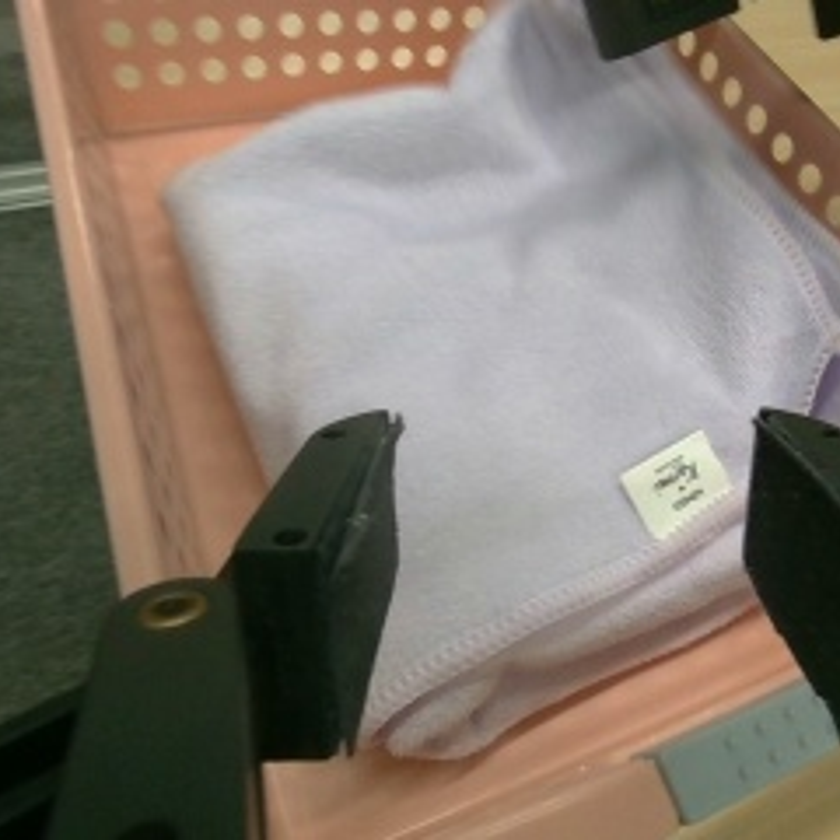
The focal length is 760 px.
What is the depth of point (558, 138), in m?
0.263
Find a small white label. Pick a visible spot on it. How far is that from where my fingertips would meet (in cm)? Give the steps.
Where the fingertips would meet: at (565, 471), depth ≈ 11.4 cm
Small white label: at (677, 477), depth ≈ 20.7 cm
Forward = object depth - fingertip depth = 20.7 - 11.4 = 9.3 cm
Right of the fingertips ≈ 3.8 cm
Down from the fingertips ≈ 0.8 cm
Straight-line distance = sqrt(forward^2 + right^2 + down^2) = sqrt(9.3^2 + 3.8^2 + 0.8^2) = 10.1 cm
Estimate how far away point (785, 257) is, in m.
0.225
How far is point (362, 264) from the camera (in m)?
0.229
